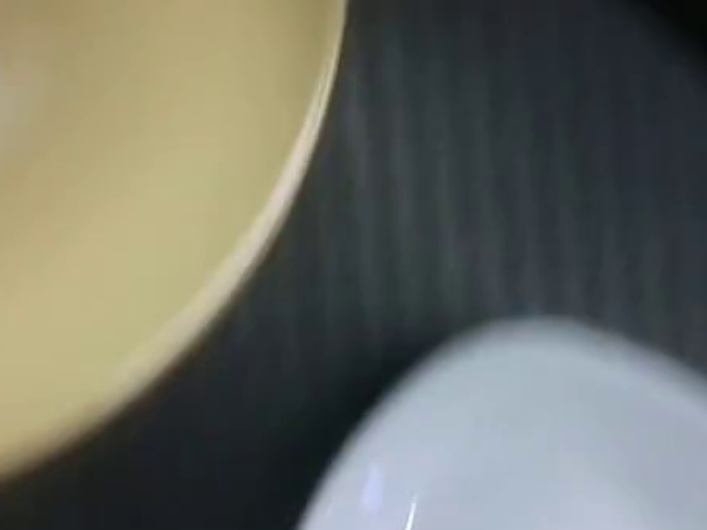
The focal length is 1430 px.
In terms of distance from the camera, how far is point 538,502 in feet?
1.160

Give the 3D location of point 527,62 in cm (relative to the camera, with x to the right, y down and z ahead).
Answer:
(4.5, -5.2, 37.1)

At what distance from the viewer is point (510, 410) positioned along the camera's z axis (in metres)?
0.342

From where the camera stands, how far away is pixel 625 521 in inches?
14.04

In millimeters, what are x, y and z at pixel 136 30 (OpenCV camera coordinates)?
(-47, -51, 311)

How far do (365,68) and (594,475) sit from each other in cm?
11.7

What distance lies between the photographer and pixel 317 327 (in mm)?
357

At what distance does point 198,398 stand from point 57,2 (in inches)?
3.94

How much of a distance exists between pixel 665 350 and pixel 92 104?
0.524 feet

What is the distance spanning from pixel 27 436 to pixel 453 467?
11.6 cm

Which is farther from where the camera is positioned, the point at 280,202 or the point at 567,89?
the point at 567,89

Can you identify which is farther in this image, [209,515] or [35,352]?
[209,515]

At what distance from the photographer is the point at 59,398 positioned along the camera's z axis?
274 millimetres

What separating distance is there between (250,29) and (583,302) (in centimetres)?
12.3

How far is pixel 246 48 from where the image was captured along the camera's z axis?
0.295 meters

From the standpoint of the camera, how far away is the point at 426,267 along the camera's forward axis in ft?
1.190

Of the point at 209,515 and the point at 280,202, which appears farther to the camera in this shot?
the point at 209,515

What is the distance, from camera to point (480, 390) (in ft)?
1.107

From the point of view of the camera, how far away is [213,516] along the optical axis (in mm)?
350

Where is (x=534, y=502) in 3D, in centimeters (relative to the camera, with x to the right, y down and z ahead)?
(4.5, 5.9, 35.3)
